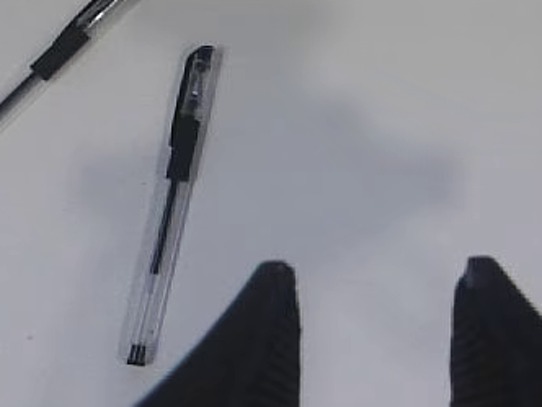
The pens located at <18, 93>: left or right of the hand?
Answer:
left
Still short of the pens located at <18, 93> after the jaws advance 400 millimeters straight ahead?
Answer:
no
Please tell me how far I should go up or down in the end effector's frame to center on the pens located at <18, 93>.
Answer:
down 77 millimeters
